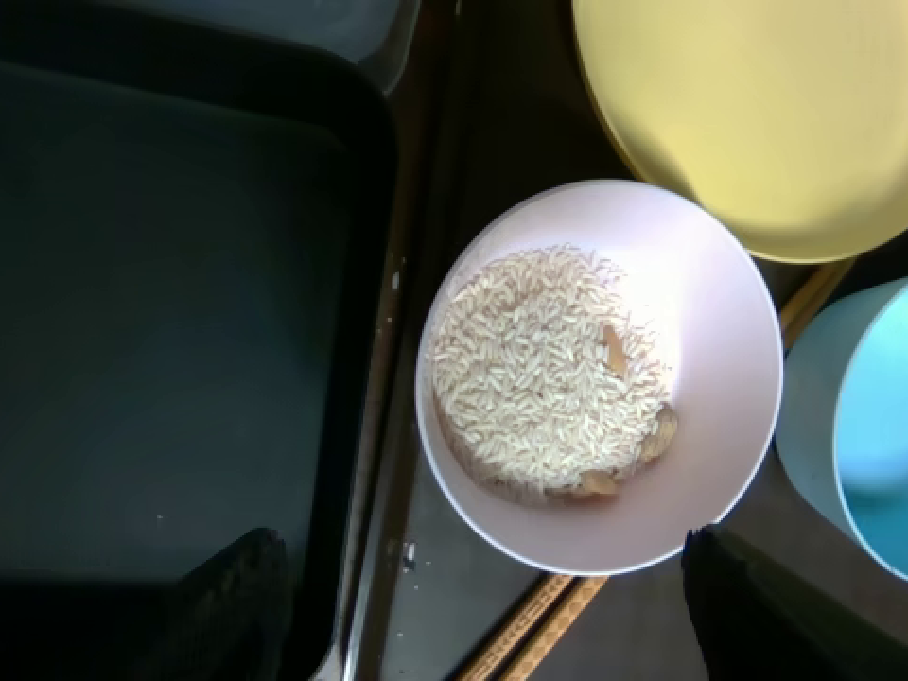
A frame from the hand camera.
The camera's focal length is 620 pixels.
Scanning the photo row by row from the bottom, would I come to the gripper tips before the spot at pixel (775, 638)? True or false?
false
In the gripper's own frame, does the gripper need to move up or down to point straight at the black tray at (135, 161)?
up
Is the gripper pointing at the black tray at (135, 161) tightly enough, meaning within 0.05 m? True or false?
false
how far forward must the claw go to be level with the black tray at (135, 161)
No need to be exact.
13 cm
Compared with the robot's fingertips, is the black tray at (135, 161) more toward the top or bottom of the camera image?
top
